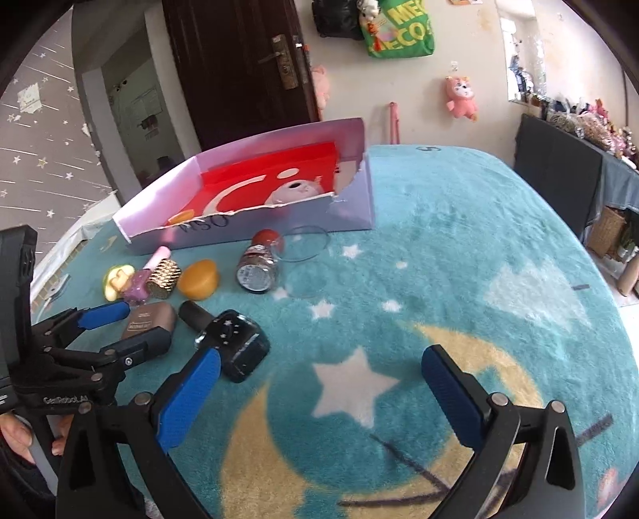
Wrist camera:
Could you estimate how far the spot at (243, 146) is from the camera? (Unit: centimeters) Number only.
36.4

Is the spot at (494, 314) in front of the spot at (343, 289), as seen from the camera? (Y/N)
Y

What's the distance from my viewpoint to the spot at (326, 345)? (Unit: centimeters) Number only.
13.5

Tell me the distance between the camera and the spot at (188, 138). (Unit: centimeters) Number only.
124.6

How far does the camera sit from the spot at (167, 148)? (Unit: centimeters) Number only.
326.3

